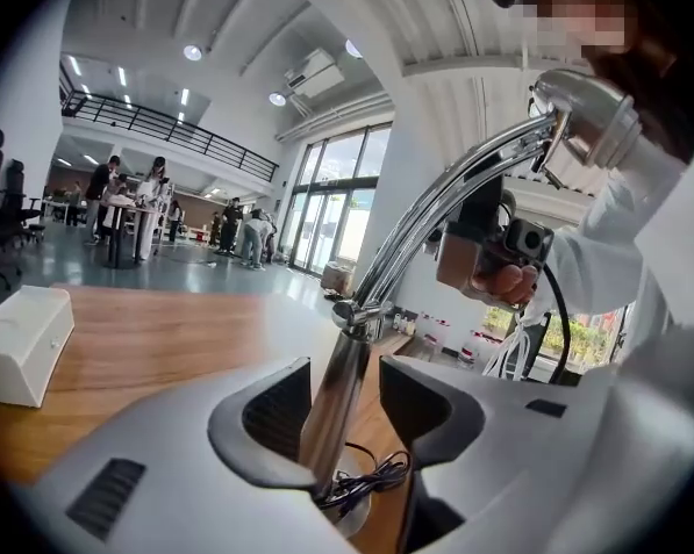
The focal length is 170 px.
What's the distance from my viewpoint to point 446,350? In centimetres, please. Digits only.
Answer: 257
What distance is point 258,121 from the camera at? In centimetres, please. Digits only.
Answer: 468
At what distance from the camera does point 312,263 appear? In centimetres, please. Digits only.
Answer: 498
